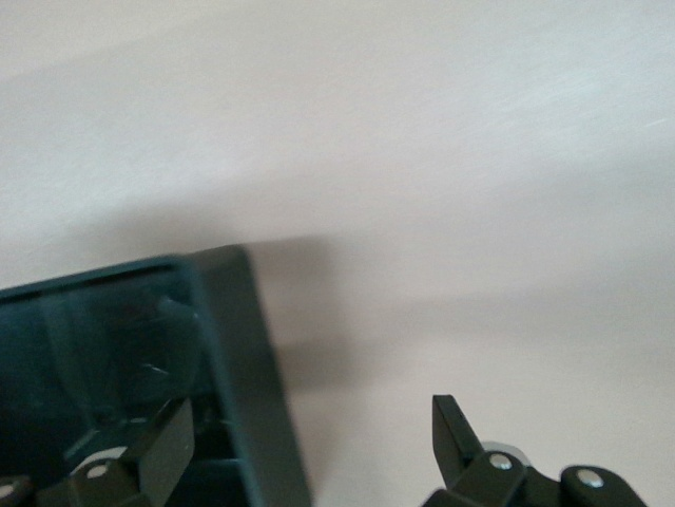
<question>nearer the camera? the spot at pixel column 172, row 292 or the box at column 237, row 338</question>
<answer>box at column 237, row 338</answer>
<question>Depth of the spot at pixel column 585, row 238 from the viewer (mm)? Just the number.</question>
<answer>257</answer>
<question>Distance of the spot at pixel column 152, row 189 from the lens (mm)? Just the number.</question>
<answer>288</answer>
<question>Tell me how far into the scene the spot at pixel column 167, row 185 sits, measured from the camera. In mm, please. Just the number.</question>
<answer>286</answer>
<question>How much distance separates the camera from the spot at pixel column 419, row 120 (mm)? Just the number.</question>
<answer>257</answer>
